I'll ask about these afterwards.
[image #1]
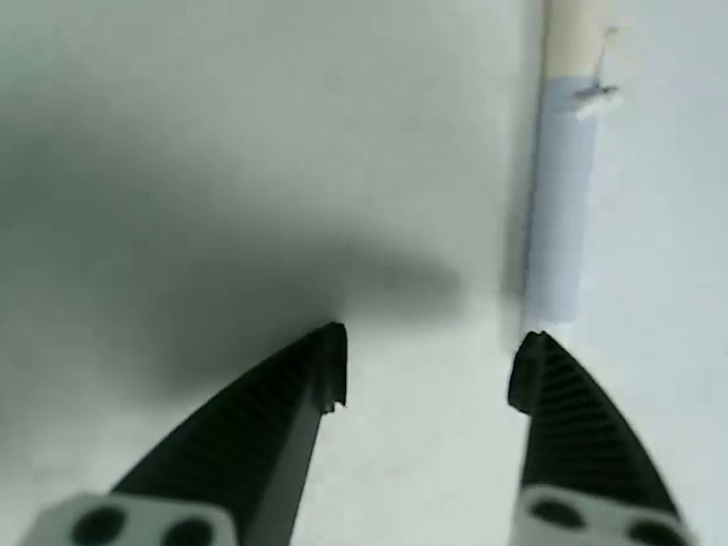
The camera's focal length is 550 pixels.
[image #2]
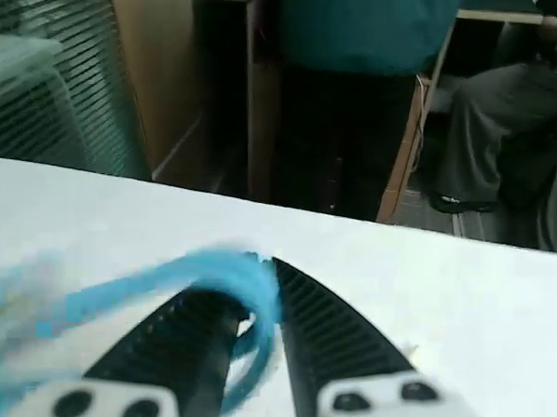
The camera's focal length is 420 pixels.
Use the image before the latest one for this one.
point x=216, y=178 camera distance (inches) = 5.1
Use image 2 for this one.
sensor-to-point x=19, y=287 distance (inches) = 17.6
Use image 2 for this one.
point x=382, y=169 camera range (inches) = 43.7
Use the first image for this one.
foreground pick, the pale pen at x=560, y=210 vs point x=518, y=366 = point x=518, y=366
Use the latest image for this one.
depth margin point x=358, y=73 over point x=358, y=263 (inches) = 16.8
